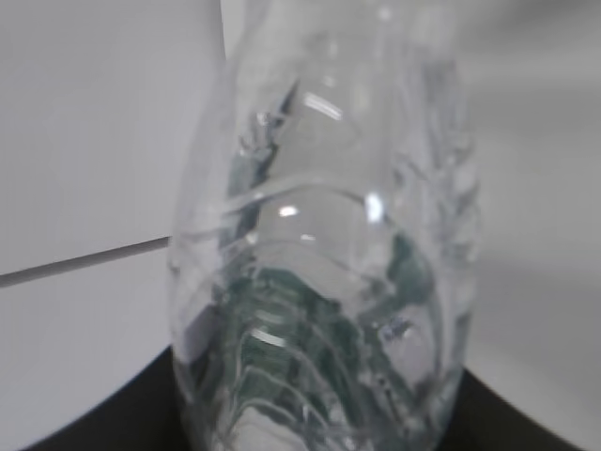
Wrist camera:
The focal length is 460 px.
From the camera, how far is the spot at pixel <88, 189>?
32.6 centimeters or so.
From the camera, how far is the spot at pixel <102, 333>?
34.5 centimeters or so.
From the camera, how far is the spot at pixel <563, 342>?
20.5 centimeters or so.
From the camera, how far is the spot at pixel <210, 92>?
37.8 centimeters or so.
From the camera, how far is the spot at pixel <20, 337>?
31.0 centimeters or so.
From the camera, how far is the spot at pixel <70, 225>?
32.2 centimeters or so.
